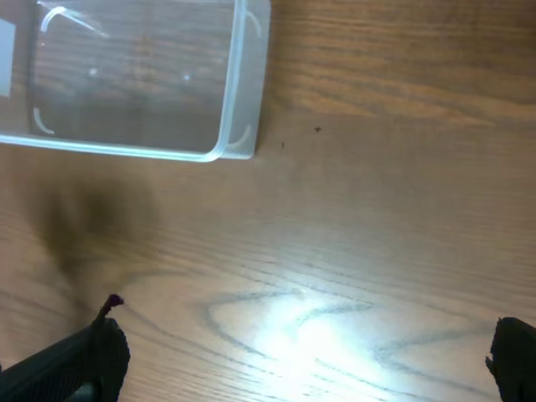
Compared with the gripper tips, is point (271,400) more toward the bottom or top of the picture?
Point (271,400) is closer to the bottom edge than the gripper tips.

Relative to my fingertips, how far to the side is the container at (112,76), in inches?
Approximately 8.7 in to the left.

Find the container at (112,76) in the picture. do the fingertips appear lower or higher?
The fingertips are lower in the picture.

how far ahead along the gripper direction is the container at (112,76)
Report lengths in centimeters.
That'd be 37.6 cm.

